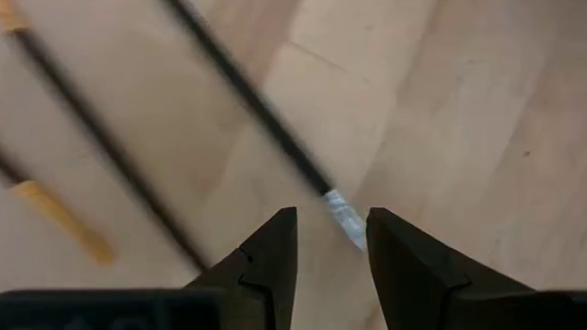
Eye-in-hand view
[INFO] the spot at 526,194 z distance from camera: 13.1 centimetres
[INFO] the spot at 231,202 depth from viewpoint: 12.0 centimetres
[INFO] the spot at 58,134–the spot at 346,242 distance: 10.7 centimetres
